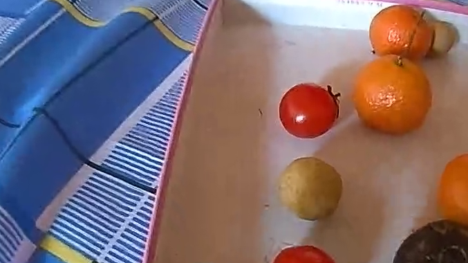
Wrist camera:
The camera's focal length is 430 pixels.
grip width for the small red fruit @ (309,108) - 2.9 centimetres.
depth reading for the small red fruit @ (309,108) - 20.0 centimetres.
